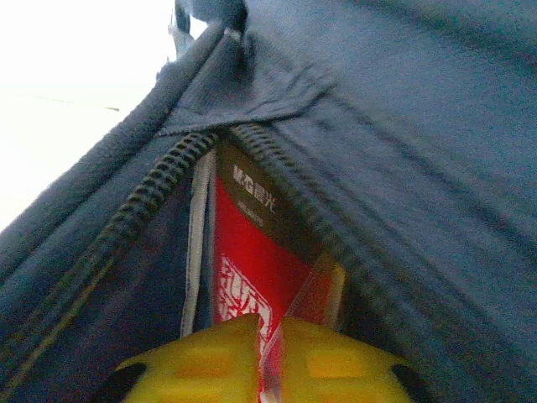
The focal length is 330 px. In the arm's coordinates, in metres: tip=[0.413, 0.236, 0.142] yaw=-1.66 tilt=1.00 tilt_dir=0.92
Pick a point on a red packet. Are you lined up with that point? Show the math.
Red packet: pixel (252, 269)
Spot straight below the gripper: (270, 331)
Offset right in the image ≈ -0.019 m
Offset up in the image ≈ 0.013 m
Image right, in the arm's axes = (cos(yaw), sin(yaw)) = (cos(-1.66), sin(-1.66)) = (-0.089, -0.996)
Image up, in the arm's axes = (-sin(yaw), cos(yaw)) = (0.996, -0.089)
Move = offset right × image right + offset up × image up = -0.019 × (-0.089, -0.996) + 0.013 × (0.996, -0.089) = (0.015, 0.018) m
Target = tip + move = (0.413, 0.236) + (0.015, 0.018) = (0.428, 0.254) m
Length of the move = √(0.015² + 0.018²) = 0.023 m
Lined up (within 0.02 m)? 0.023 ≥ 0.02, so no
